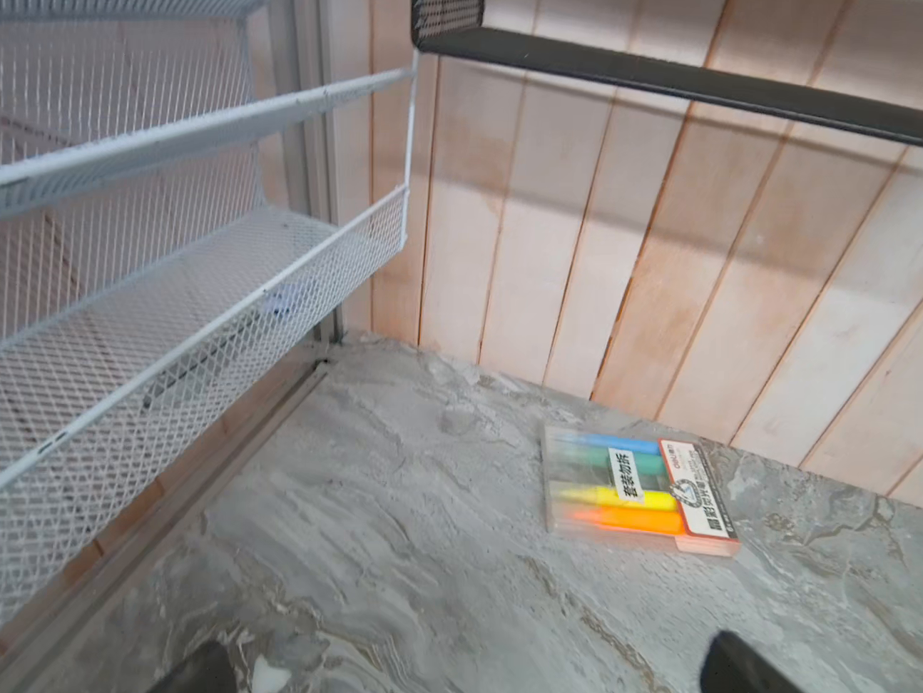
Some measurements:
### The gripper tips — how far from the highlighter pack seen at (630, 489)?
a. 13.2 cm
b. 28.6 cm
b

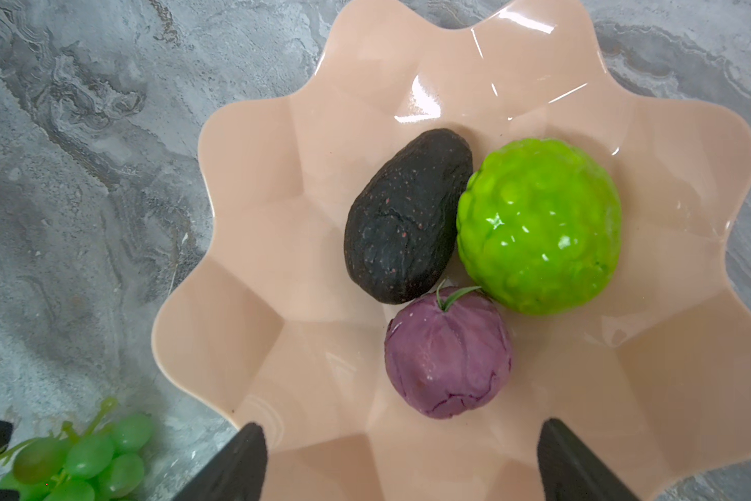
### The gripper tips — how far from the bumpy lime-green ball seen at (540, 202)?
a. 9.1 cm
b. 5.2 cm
a

